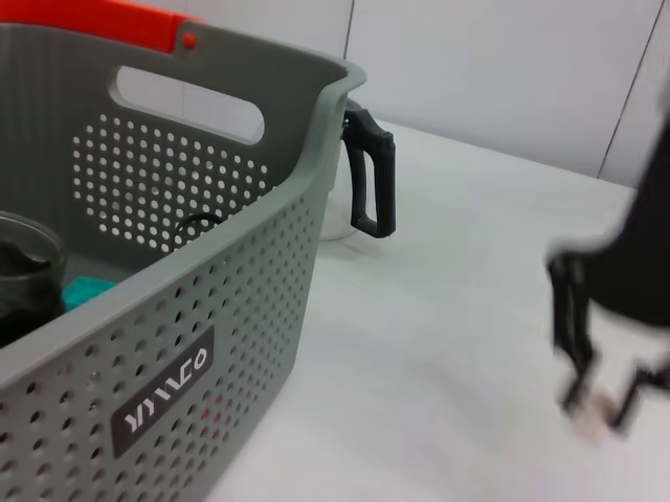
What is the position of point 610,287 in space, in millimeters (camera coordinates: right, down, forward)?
(131, 15, 299)

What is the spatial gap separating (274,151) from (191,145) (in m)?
0.06

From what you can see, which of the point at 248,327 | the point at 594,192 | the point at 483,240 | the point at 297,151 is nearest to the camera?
the point at 248,327

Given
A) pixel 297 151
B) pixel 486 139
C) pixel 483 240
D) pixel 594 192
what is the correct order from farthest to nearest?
pixel 486 139, pixel 594 192, pixel 483 240, pixel 297 151

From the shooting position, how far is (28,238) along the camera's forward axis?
0.35 meters

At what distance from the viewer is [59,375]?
17.8cm

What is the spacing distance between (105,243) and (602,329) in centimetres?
39.8

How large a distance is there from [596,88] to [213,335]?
2.501ft

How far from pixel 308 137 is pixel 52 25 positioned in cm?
22.5

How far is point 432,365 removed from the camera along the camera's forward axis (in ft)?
1.47

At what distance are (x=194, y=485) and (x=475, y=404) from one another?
0.20 metres

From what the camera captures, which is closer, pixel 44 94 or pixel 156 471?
pixel 156 471

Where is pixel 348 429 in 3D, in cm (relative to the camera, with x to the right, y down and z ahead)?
(1.2, 10.4, 38.0)

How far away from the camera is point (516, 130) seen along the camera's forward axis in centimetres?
91.3

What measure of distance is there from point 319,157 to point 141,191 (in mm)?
196

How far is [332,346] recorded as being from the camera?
450mm

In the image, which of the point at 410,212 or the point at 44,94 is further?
the point at 410,212

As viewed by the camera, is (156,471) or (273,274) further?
(273,274)

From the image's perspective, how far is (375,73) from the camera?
950 millimetres

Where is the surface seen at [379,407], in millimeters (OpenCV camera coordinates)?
(32, 96, 401)

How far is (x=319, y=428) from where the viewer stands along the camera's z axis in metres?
0.38

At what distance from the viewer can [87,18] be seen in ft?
1.32

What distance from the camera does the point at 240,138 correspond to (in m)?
0.40
